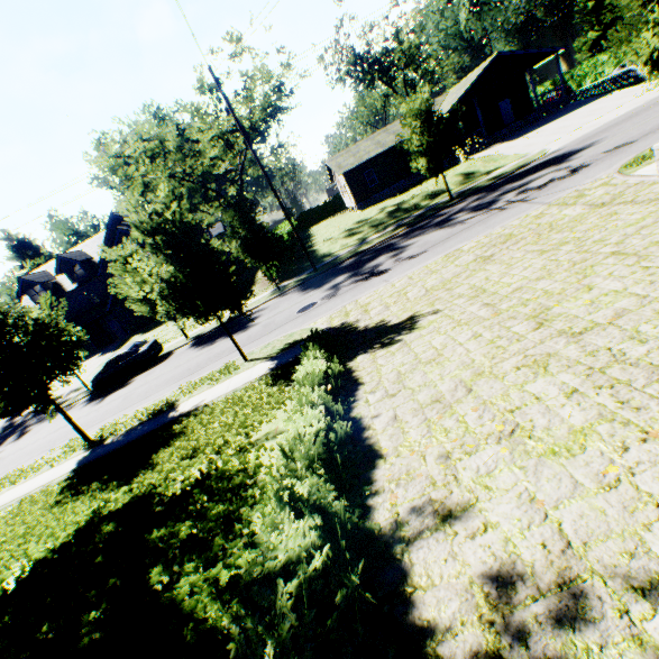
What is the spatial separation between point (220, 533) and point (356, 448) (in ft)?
6.58

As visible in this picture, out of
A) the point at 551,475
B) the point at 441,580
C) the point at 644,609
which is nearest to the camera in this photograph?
the point at 644,609

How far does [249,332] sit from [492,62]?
1267 inches

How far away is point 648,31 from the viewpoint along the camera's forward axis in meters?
10.8

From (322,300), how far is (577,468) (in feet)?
44.5

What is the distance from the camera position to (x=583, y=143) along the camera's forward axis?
1899 cm

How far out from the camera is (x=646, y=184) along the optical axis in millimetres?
10015

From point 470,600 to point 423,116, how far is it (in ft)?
74.0

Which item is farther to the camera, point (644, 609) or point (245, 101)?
point (245, 101)

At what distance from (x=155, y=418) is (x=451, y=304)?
34.3 feet

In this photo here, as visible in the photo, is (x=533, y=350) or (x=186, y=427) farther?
(x=186, y=427)

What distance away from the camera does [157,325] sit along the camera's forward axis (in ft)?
118

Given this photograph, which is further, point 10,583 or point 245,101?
point 245,101

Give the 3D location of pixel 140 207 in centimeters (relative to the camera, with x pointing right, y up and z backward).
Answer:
(-563, 364, -1096)

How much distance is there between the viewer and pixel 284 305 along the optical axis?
1912cm

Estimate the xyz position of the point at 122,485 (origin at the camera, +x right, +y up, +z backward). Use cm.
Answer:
(-471, -357, -815)

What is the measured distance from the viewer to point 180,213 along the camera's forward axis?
10518 mm

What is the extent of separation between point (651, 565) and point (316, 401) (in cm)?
442

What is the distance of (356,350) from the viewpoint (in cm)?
906

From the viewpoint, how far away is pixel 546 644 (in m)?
2.09

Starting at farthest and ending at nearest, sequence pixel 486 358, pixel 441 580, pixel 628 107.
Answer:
pixel 628 107
pixel 486 358
pixel 441 580

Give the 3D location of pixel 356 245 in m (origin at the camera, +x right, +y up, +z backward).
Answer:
(1.87, 5.77, -24.95)

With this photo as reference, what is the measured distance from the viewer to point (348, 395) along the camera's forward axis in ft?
22.3
